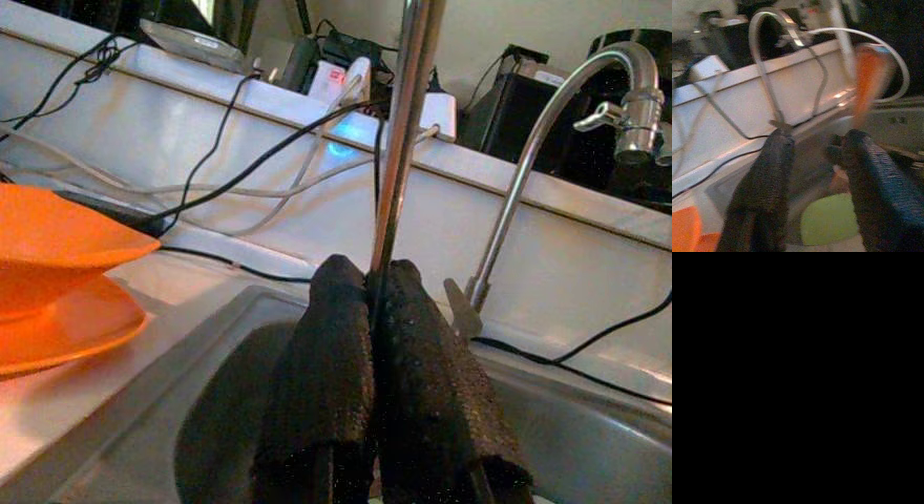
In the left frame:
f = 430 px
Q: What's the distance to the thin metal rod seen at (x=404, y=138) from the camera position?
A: 6.7 cm.
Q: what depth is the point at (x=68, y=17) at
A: 56.9 cm.
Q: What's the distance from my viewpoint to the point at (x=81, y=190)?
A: 53.5 cm.
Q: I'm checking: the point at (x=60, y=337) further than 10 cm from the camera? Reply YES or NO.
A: YES.
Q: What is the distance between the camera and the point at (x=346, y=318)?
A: 6.9 cm.
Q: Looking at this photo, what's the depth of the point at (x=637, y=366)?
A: 56.0 cm.
